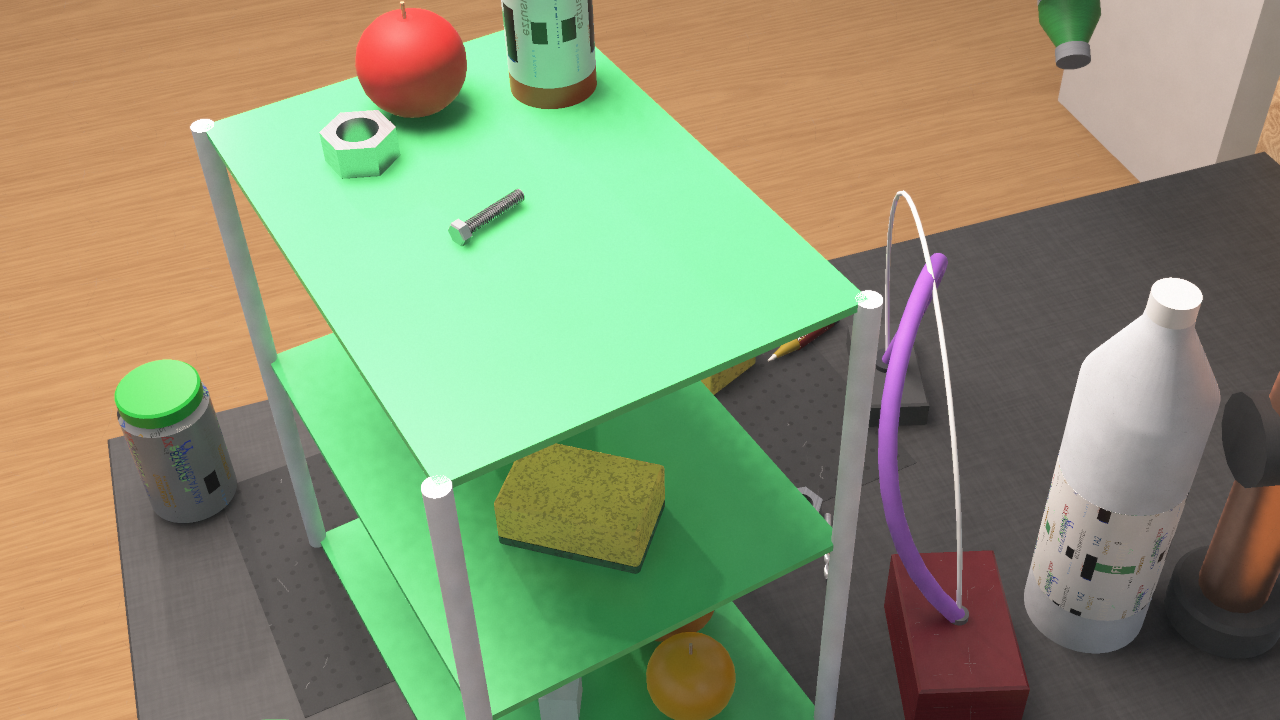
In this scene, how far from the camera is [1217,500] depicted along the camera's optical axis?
3.838ft

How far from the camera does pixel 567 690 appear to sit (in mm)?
1017

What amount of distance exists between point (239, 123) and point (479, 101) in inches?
5.79

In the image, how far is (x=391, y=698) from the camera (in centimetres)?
105.5

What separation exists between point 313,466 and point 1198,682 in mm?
714

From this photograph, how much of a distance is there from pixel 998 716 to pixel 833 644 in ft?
0.45

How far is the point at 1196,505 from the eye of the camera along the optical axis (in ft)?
3.83

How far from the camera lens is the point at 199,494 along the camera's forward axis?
1.16m

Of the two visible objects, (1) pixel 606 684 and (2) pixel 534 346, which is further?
(1) pixel 606 684

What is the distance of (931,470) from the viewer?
1.20 meters

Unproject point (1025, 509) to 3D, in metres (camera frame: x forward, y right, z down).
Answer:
(1.168, 0.310, 0.120)

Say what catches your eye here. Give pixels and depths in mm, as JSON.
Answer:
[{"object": "bottle", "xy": [1123, 475], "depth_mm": 939}, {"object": "sponge", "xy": [582, 506], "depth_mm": 868}]

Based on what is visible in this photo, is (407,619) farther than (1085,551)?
Yes

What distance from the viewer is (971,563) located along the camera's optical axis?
1048mm

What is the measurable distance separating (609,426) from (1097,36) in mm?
2084

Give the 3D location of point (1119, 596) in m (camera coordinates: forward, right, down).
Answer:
(1.020, 0.337, 0.166)

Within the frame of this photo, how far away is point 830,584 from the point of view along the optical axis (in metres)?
0.92

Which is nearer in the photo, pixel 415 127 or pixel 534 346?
pixel 534 346
